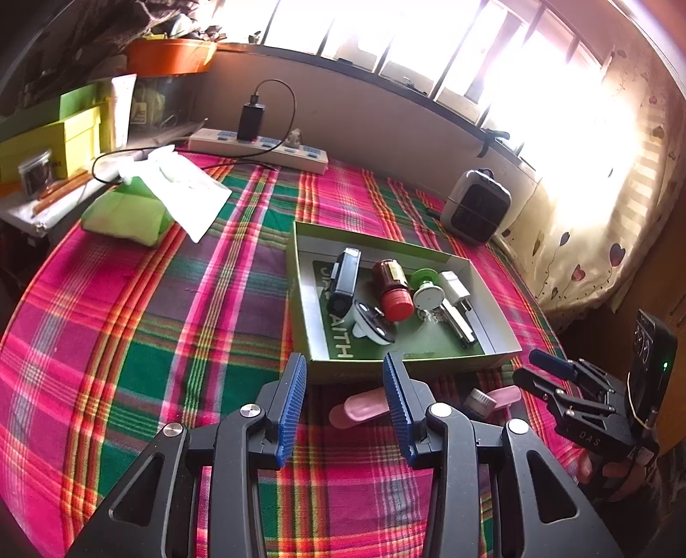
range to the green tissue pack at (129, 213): 6.6 inches
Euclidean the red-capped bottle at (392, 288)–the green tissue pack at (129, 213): 9.9 inches
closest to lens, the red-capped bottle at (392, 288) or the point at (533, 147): the red-capped bottle at (392, 288)
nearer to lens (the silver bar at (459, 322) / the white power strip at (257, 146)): the silver bar
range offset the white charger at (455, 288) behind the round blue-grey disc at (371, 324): 3.7 inches
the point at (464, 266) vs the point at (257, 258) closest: the point at (257, 258)
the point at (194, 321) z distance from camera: 6.9 inches
